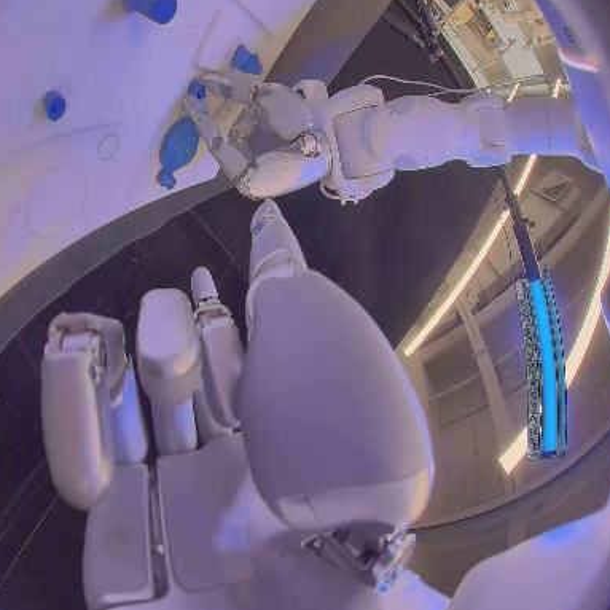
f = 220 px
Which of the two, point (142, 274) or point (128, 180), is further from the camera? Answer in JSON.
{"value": "point (142, 274)"}

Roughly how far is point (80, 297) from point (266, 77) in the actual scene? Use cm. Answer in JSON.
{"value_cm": 72.1}

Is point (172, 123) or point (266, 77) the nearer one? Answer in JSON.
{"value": "point (172, 123)"}

